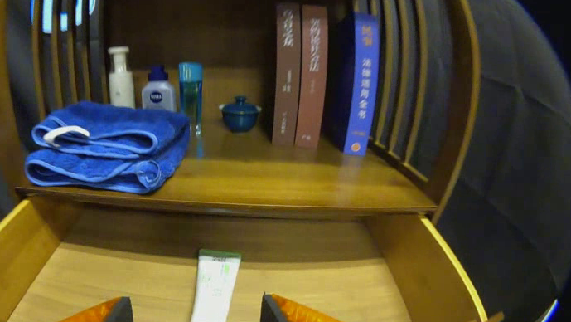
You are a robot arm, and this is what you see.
Of the point at (265, 99) and the point at (60, 283), the more distant from the viewpoint is the point at (265, 99).
As for the white tube at (215, 291) and the point at (412, 215), the farther away is the point at (412, 215).
Measured from the camera, the point at (235, 128) is 47.0 centimeters away.
Between the point at (210, 21) and the point at (366, 31), the one lying at greater depth is the point at (210, 21).
The point at (115, 216) has a depth from the camera of 35.9 centimeters.
The segment joining the point at (115, 216) and the white tube at (215, 291) has a length of 22.6 centimeters.
